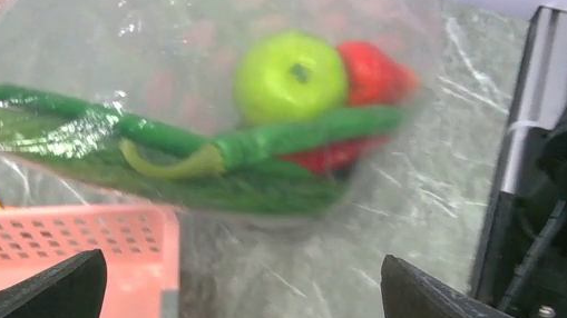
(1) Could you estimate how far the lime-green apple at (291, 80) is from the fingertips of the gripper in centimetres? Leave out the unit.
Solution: 18
